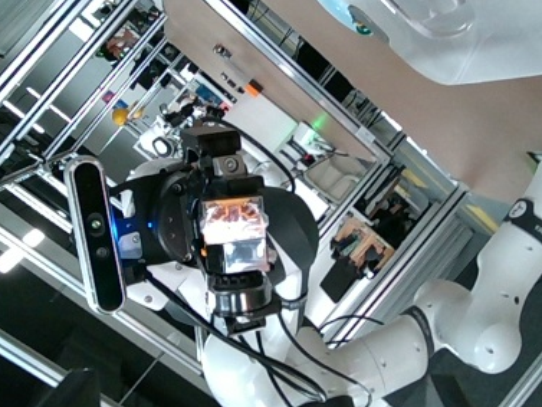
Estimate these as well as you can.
Input: Guess how far the point at (467, 174) is from the lens. (Unit: mm)
Output: 1502 mm
Input: When you look at this photo, can you tell me which of the two, the point at (404, 328) or the orange switch seen at (235, 232), is positioned farther away from the camera that took it?
Output: The point at (404, 328)
Input: Depth estimate for the point at (380, 13), please. (Unit: mm)
Output: 605 mm
Input: How far is the point at (511, 137) from where the picture was taken? (Unit: mm)
Output: 1060 mm
